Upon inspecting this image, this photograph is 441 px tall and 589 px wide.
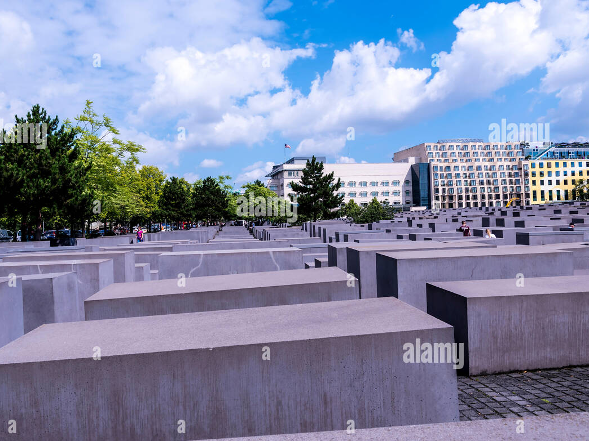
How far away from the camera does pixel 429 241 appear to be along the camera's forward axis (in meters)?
12.1

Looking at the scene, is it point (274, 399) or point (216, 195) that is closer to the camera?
point (274, 399)

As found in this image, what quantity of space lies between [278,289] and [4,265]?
603 cm

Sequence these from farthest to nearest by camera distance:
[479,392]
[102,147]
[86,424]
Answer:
[102,147], [479,392], [86,424]

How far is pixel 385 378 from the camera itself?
13.3 ft

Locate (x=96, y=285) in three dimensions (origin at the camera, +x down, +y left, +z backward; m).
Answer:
(1.26, 3.83, -8.79)

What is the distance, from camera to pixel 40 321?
6829 millimetres

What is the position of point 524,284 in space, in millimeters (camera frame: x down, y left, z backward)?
(909, -3254, -6790)

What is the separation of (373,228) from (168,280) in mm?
21171

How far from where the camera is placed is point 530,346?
5.96 metres

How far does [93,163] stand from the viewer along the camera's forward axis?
33741 millimetres

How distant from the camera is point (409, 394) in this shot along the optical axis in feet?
13.5

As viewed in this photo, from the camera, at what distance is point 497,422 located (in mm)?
2610

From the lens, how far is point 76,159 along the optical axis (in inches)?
1168

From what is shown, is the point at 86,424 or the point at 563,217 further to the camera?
the point at 563,217

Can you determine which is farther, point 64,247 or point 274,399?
point 64,247

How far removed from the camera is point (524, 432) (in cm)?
243

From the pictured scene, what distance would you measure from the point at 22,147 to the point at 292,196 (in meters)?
45.4

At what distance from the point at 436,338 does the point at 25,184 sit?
87.3 feet

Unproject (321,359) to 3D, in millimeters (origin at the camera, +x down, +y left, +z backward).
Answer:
(1183, -230, -3956)

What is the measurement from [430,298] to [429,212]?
7221cm

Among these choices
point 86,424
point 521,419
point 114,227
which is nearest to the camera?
point 521,419

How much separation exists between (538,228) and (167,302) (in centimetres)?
1785
